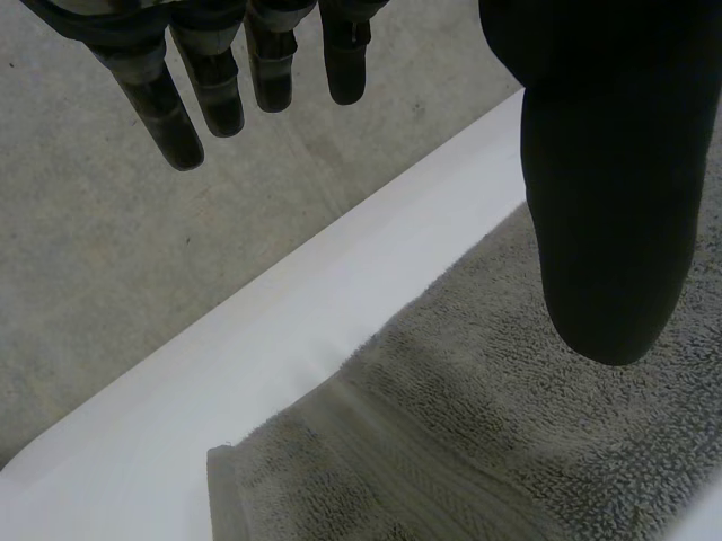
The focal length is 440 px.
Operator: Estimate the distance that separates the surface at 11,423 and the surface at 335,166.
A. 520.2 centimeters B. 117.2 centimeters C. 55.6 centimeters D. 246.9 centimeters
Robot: C
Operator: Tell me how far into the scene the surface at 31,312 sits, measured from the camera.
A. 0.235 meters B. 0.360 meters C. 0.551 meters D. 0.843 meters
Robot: C
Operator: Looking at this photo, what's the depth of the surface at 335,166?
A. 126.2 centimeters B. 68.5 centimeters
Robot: B
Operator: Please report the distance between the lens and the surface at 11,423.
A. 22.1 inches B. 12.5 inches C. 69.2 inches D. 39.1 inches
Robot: A
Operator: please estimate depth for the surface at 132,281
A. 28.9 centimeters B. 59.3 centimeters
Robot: B
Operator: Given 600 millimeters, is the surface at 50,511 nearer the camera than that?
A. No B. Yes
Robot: B
